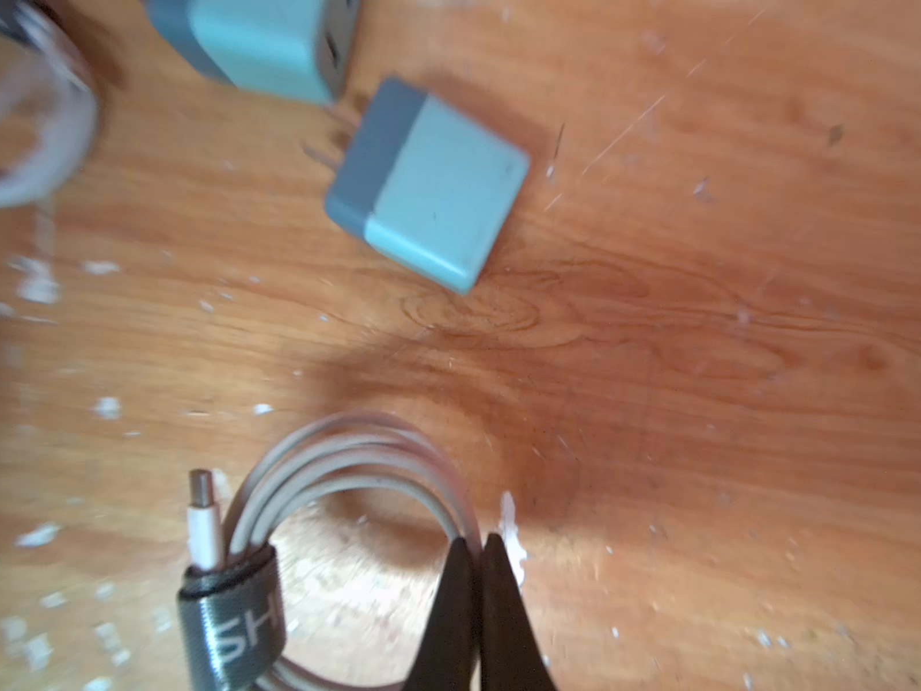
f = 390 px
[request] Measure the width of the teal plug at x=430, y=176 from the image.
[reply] 4.6 cm
